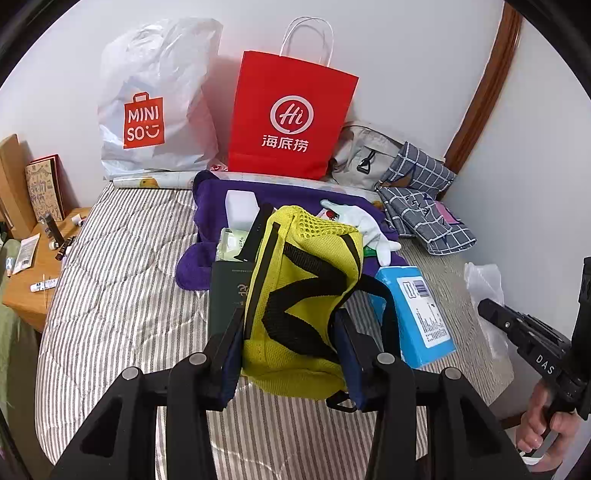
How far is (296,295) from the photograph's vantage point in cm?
9.5

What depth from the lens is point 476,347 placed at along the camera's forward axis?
1.110ft

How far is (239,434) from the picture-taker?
180 millimetres

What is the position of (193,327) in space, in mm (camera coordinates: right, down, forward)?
(-125, 106, 254)

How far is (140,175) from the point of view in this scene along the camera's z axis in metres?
0.37

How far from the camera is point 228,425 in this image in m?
0.18

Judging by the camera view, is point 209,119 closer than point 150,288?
No

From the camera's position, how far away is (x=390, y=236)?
0.42 metres

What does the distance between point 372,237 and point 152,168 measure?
1.402 ft

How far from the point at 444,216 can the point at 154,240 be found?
2.178 ft

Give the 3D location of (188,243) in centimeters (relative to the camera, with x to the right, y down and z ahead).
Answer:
(-16.7, 0.4, 33.8)

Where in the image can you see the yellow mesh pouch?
(302,295)

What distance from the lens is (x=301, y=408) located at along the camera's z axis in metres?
0.22

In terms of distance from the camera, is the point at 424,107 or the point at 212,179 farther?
the point at 424,107

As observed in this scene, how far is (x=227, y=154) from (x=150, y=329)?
15.78 inches

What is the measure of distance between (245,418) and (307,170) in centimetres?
48.4

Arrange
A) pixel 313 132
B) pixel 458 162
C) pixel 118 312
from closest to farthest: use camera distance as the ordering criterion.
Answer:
pixel 118 312, pixel 313 132, pixel 458 162

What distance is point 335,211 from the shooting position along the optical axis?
416mm

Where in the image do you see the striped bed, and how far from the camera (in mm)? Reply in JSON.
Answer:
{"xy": [116, 279], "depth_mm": 258}
